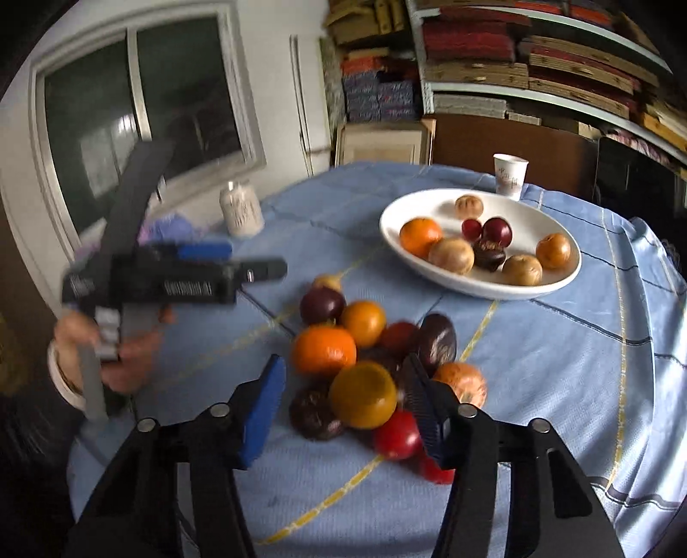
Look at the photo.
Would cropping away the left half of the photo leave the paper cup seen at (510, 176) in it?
Yes.
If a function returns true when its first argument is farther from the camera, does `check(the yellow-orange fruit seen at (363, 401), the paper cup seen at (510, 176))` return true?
No.
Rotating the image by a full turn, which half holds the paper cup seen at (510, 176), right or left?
Right.
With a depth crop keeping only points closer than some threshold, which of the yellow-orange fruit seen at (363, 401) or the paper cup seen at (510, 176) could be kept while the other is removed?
The yellow-orange fruit.
